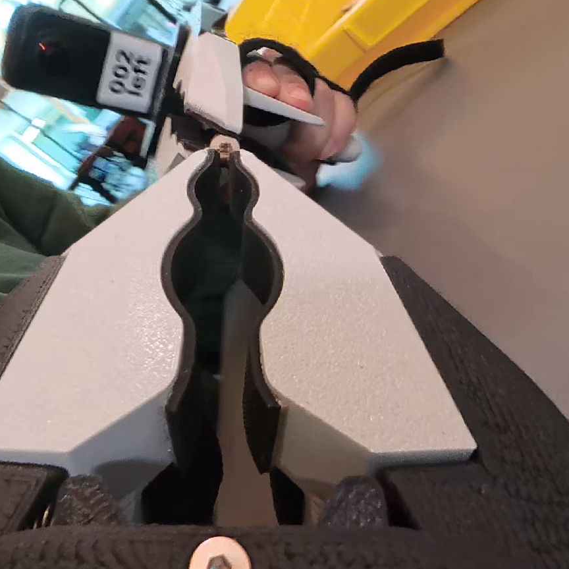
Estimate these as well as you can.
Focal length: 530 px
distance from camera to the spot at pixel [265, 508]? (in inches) Approx. 7.8 inches
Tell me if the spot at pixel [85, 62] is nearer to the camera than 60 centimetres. Yes
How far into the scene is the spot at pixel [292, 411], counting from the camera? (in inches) Approx. 2.9 inches
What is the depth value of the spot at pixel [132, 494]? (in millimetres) Approx. 81 millimetres
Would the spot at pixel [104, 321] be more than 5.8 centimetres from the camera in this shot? Yes
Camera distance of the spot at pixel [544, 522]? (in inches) Approx. 2.6 inches
